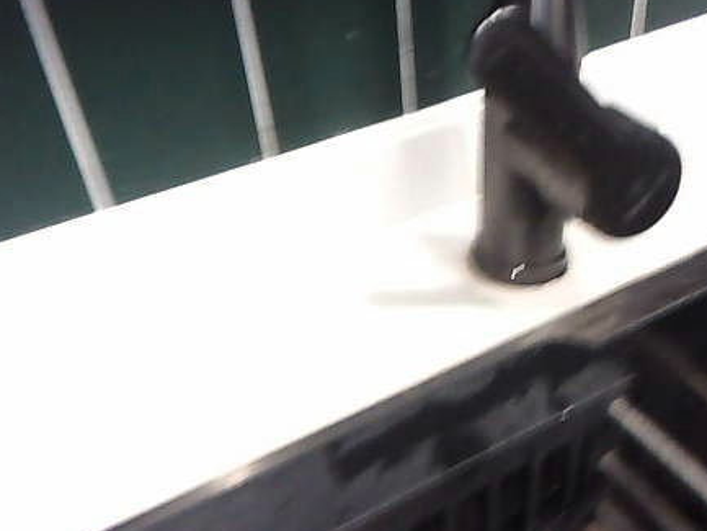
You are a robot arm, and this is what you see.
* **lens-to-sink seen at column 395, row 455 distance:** 26.1 centimeters
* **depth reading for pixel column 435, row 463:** 25.6 centimeters
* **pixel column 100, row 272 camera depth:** 33.1 centimeters
